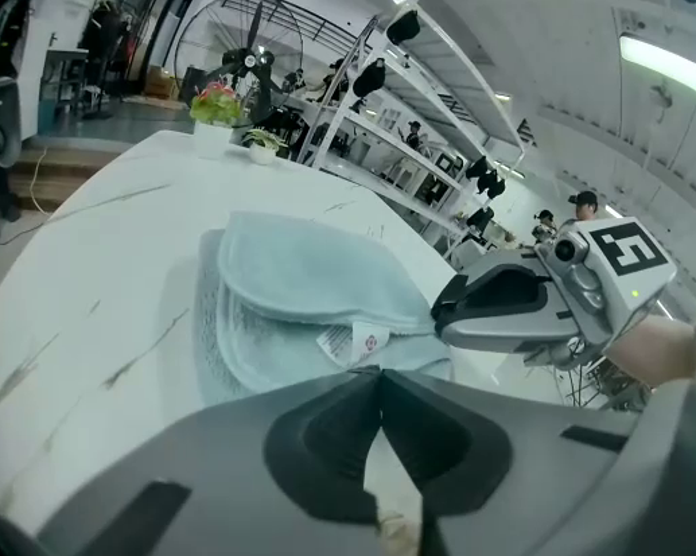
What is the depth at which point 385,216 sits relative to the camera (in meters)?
0.551

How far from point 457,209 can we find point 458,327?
2.879 metres

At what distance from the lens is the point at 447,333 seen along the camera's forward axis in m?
0.125

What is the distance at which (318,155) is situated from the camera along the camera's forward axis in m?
1.198

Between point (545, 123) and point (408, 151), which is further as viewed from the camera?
point (545, 123)

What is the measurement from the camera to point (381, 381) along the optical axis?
98 mm

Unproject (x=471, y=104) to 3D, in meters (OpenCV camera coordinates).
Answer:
(1.205, -1.803, 1.443)

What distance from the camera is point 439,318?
5.24 inches

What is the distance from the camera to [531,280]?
0.130 meters

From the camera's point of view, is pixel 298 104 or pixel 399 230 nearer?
pixel 399 230

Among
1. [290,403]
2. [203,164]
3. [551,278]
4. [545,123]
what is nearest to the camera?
[290,403]

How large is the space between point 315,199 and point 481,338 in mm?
392

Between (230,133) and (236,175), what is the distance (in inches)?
3.84

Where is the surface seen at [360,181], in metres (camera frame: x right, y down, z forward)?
(0.078, -0.730, 1.438)

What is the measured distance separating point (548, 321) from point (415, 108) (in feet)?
7.389

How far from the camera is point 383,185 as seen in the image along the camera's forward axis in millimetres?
1637

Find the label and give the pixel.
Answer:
(352,342)

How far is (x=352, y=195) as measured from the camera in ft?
1.826
